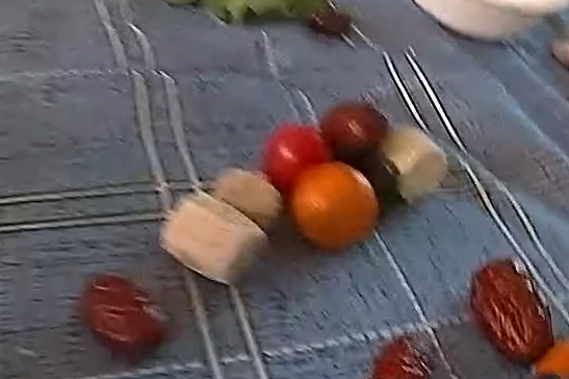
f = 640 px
(1) Scrolling through this picture from its lower end, which of the date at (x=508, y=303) or the orange at (x=334, y=204) do you come across first?
Solution: the date
(2) A horizontal line sweeps down the photo from the top edge. Which of the red tomato at (x=293, y=148) or the date does it touch first?
Solution: the red tomato
(3) After a left-right flip of the picture, where would the orange at (x=334, y=204) sit relative to the date: left or right?
Solution: right
(4) If this photo were mirrored top-to-bottom, would the red tomato at (x=293, y=148) appear on the right or left of the date?
Solution: left
